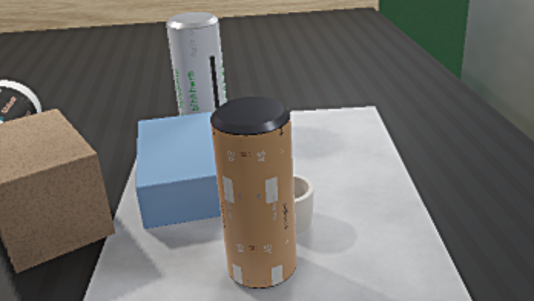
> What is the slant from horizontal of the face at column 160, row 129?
approximately 0 deg
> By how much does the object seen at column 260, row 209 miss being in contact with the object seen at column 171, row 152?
approximately 5.1 cm
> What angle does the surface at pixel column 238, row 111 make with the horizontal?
approximately 0 deg
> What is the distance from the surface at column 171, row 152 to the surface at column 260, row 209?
approximately 16.6 cm
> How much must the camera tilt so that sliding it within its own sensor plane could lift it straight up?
approximately 29 deg
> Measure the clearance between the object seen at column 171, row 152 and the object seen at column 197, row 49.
approximately 1.4 cm
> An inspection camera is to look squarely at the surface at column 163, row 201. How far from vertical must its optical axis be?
approximately 90 deg
